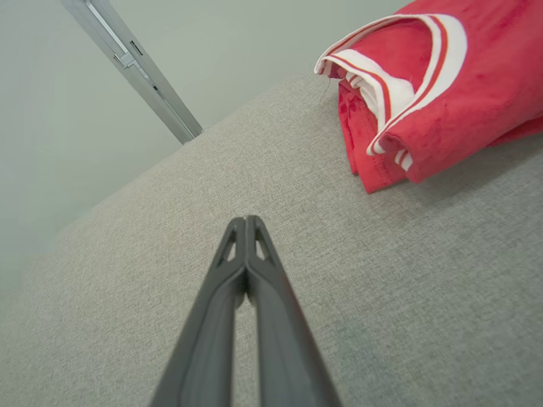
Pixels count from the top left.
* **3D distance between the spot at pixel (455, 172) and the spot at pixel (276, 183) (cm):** 12.0
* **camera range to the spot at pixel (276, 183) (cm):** 23.5
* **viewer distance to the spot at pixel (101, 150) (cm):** 63.1
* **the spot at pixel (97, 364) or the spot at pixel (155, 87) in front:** spot at pixel (97, 364)
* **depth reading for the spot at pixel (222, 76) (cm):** 63.5
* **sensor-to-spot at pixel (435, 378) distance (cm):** 12.4
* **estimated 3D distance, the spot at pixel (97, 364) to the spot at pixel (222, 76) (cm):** 60.9
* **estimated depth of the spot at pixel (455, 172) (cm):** 17.8
